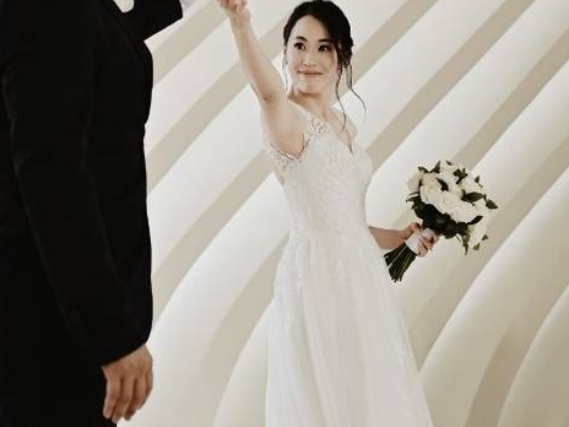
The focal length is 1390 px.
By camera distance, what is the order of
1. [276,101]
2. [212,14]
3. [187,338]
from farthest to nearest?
[187,338] > [212,14] > [276,101]

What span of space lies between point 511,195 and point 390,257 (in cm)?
262

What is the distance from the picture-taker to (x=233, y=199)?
7602 mm

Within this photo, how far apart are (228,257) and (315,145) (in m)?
3.13

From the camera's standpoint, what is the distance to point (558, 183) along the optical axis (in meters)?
9.42

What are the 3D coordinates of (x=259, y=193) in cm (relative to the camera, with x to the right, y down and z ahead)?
(-16, -13, 867)

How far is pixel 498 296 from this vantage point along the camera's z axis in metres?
9.57

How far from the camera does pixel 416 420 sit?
5.38 m

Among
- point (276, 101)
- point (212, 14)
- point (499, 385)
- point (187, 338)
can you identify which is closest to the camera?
point (276, 101)

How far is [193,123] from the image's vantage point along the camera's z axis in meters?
7.01

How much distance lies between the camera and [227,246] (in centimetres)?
859

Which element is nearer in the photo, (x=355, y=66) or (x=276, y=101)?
(x=276, y=101)

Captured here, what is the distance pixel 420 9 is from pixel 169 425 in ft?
9.66

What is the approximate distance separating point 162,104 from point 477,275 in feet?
9.72

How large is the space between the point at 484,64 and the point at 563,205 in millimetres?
1394

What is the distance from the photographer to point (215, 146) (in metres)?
7.87

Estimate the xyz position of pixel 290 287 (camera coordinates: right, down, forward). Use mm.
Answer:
(20, 290, 5465)

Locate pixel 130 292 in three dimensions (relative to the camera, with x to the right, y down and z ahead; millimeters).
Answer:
(-277, 143, 2489)

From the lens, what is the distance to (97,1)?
249 centimetres

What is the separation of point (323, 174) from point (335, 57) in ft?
1.64

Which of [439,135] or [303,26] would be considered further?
[439,135]

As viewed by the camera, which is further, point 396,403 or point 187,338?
point 187,338

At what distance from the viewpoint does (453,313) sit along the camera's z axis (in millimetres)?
9541
